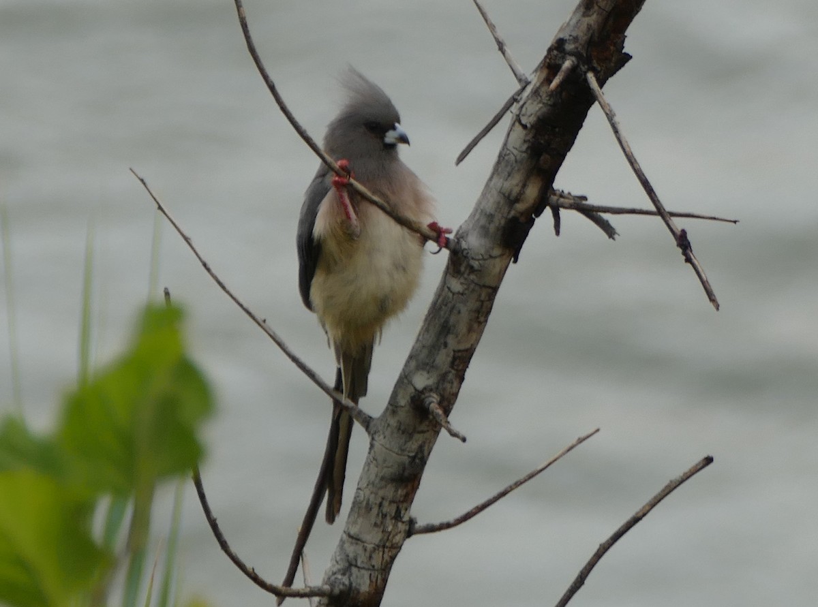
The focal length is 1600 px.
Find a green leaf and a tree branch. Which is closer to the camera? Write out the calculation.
Green leaf: pixel (140, 412), depth ≈ 68.6 cm
Tree branch: pixel (262, 323), depth ≈ 122.3 cm
Compare the depths: 68.6 < 122.3
Closer: green leaf
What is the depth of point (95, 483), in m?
0.69
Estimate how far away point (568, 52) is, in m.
1.09
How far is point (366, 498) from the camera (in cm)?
120.9
